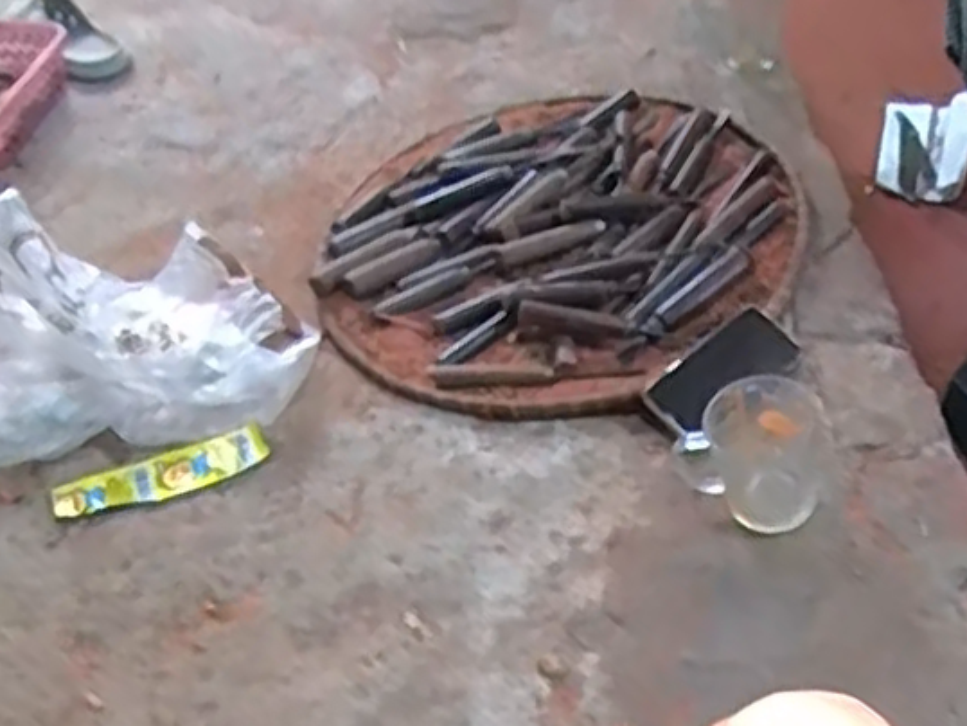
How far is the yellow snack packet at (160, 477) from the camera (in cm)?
96.3
